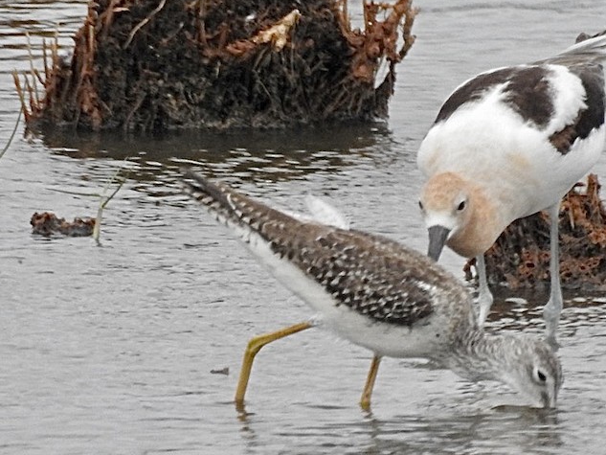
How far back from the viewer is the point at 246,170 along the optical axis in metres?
21.8

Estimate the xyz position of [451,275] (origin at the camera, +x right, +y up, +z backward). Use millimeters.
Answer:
(550, -178, -16762)

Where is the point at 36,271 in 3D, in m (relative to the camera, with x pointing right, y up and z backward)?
(-1.09, -0.18, -18.60)

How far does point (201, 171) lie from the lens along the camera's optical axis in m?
21.7

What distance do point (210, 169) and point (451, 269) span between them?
137 inches

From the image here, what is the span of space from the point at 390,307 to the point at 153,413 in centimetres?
98

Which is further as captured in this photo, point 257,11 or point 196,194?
point 257,11

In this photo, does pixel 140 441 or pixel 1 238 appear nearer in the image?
pixel 140 441

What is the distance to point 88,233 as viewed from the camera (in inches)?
771

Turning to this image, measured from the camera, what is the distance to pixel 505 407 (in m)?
16.3

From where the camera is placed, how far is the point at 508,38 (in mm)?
26386

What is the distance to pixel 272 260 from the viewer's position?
1655 centimetres

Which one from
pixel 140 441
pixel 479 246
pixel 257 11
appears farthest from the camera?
pixel 257 11

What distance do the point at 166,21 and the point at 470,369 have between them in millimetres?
7222

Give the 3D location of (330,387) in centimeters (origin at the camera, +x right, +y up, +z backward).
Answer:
(10, -58, -1643)

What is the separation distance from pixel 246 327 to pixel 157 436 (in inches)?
104

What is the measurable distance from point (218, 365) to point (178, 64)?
6733mm

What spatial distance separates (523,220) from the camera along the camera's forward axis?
65.1ft

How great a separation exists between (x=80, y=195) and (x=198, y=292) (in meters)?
2.59

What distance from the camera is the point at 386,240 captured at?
16.9 metres

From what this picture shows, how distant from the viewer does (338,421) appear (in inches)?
610

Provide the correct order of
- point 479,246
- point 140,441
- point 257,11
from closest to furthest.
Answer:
point 140,441 → point 479,246 → point 257,11

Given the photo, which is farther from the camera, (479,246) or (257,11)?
(257,11)
